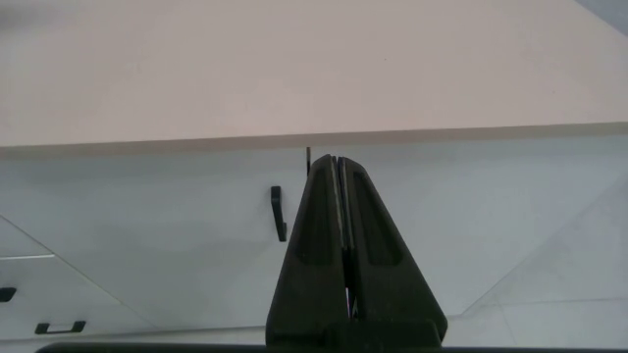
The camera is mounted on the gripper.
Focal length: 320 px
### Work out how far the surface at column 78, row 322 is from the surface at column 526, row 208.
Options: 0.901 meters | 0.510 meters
0.901 meters

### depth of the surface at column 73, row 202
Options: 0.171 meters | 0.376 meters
0.376 meters

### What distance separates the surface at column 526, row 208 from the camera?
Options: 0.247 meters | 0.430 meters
0.430 meters

